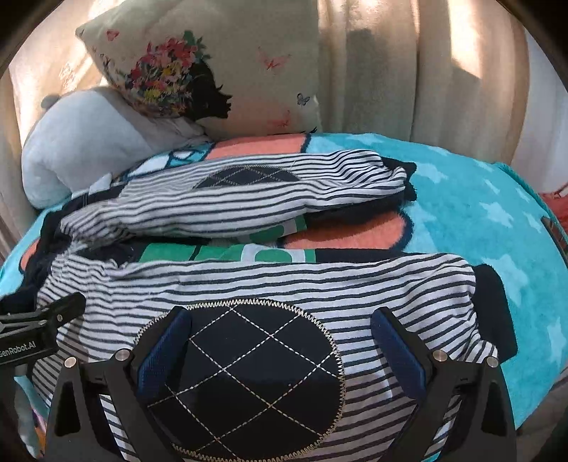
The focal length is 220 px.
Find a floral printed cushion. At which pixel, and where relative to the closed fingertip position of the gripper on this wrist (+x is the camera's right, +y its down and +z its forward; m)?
[213, 71], offset (-0.078, -0.234, 0.053)

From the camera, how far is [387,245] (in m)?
0.150

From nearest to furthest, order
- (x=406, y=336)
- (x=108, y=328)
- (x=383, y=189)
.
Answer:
1. (x=406, y=336)
2. (x=108, y=328)
3. (x=383, y=189)

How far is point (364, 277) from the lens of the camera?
0.126m

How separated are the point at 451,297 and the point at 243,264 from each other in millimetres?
132

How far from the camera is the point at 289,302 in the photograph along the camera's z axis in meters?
0.117

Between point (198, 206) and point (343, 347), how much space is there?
0.127 meters

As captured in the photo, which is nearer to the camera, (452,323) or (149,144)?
(452,323)

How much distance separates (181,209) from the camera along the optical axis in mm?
143

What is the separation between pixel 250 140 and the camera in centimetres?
27.9

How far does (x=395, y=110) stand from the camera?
266mm

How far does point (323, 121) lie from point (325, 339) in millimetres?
309

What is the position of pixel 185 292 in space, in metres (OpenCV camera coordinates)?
(-0.059, 0.030, 0.125)

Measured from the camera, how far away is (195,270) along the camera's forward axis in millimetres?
131

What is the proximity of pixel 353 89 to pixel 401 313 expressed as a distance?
0.309m

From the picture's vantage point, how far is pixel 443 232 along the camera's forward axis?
0.154 meters

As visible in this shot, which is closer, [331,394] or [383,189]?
[331,394]

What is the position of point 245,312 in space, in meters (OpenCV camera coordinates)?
(-0.019, 0.036, 0.113)

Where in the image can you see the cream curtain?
[391,71]
